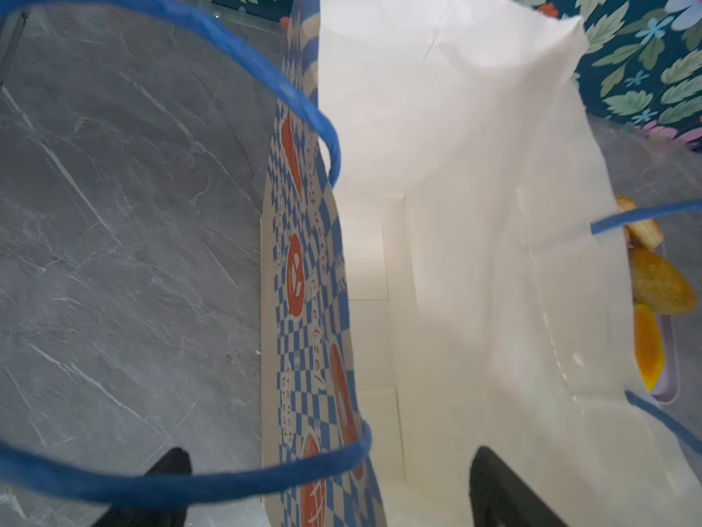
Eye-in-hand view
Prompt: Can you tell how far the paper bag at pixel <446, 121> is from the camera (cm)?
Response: Somewhere near 26 cm.

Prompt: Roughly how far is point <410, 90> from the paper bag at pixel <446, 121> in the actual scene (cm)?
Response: About 4 cm apart.

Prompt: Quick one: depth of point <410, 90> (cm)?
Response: Close to 23 cm.

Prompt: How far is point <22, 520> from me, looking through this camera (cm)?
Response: Around 26 cm.

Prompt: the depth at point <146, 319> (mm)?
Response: Somewhere near 332 mm.

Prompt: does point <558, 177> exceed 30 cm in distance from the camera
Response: No

